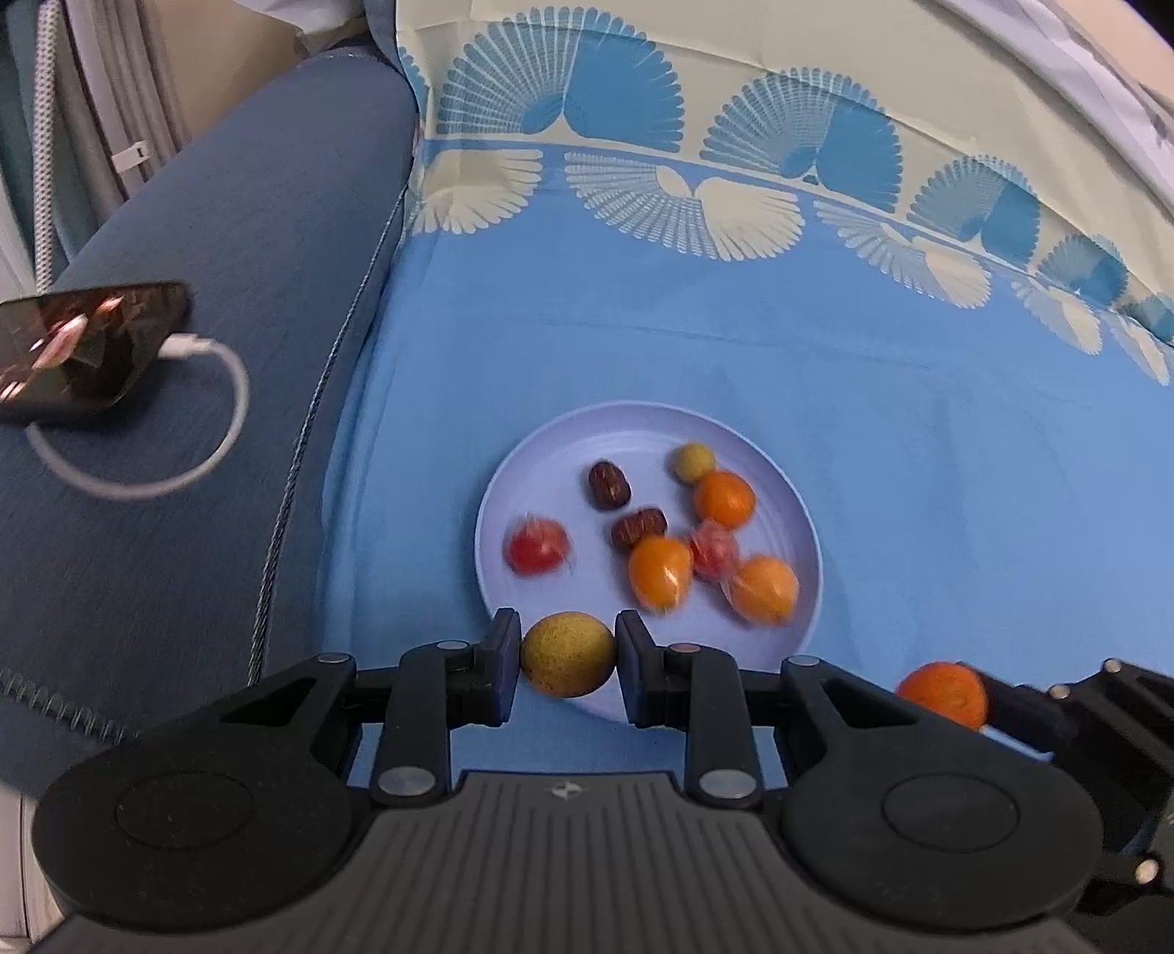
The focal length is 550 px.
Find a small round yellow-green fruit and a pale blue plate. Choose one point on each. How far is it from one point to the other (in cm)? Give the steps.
Small round yellow-green fruit: at (569, 650), depth ≈ 12.8 cm
Pale blue plate: at (540, 478), depth ≈ 32.5 cm
Offset in the image plane ≈ 4.9 cm
Depth offset = 32.5 − 12.8 = 19.7 cm
Straight-line distance = √(offset in the image plane² + depth offset²) = √(4.9² + 19.7²) = 20.3 cm
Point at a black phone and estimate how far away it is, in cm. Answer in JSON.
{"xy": [111, 339], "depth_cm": 16.1}
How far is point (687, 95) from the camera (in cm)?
47.1
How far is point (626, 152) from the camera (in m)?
0.52
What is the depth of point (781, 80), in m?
0.45
